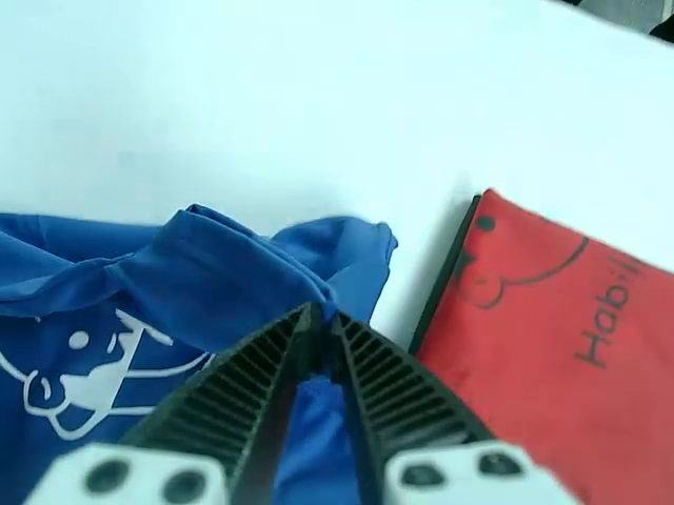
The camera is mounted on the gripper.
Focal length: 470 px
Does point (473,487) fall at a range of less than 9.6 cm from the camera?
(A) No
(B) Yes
B

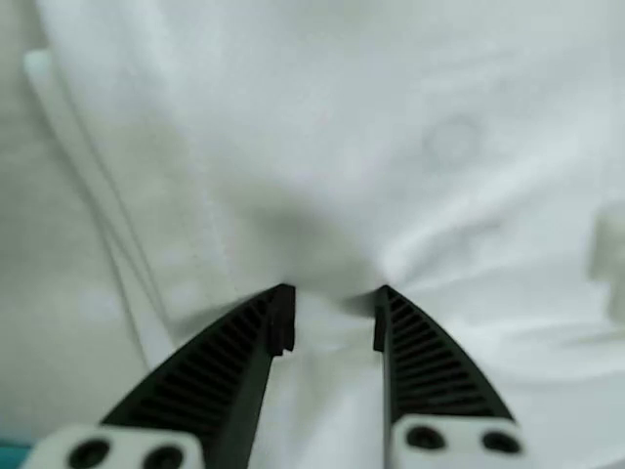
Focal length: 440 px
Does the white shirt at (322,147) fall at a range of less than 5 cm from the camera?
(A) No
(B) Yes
A

